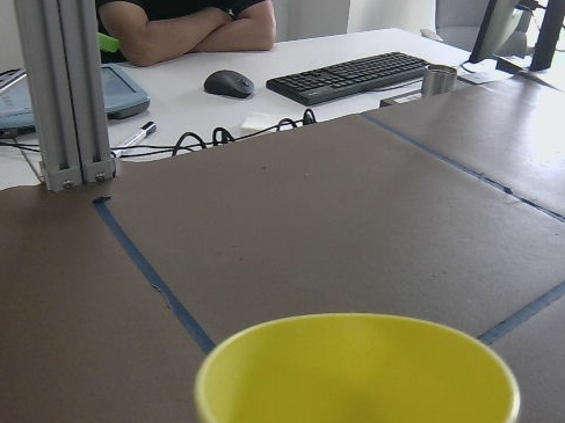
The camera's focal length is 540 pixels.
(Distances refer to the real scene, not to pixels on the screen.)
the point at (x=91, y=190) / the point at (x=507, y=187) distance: 46.4 cm
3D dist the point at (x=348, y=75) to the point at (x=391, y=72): 10.8 cm
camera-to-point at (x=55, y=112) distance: 51.9 cm
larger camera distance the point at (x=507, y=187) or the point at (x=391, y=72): the point at (x=391, y=72)
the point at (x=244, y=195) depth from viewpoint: 57.9 cm
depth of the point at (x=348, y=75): 119.6 cm
